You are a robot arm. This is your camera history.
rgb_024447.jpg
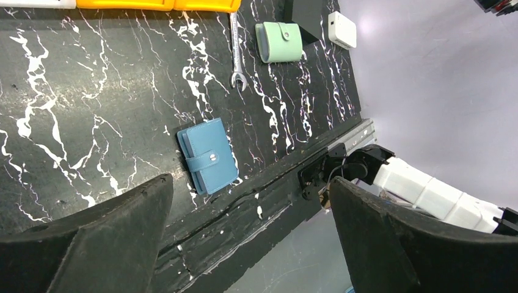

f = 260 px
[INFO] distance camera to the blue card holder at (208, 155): 15.7 inches
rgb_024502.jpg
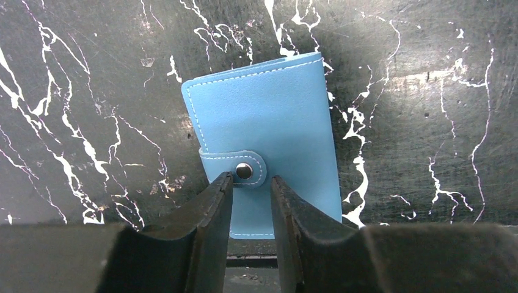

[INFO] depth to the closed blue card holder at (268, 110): 5.2 inches
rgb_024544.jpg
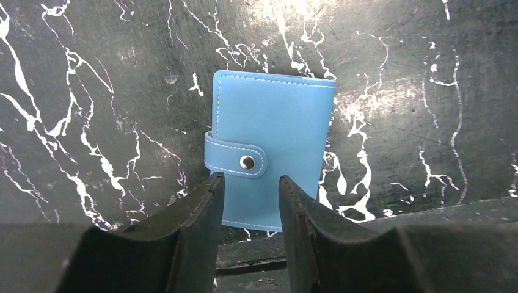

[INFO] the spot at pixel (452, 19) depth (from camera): 6.1 inches
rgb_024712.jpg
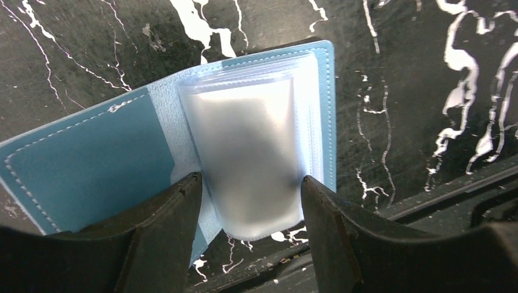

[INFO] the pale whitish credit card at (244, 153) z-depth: 5.1 inches
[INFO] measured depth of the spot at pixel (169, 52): 5.0 inches
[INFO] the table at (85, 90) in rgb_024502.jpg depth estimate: 7.1 inches
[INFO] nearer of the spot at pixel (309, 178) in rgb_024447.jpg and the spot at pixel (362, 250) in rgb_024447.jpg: the spot at pixel (362, 250) in rgb_024447.jpg
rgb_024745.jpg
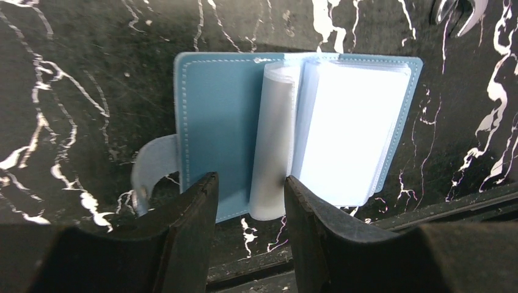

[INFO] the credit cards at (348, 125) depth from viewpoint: 6.3 inches
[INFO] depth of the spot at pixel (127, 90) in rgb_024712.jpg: 5.2 inches
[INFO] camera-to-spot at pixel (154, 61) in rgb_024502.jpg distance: 6.4 inches
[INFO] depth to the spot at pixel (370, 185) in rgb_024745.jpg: 7.3 inches
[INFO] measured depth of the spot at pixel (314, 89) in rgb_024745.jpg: 5.9 inches
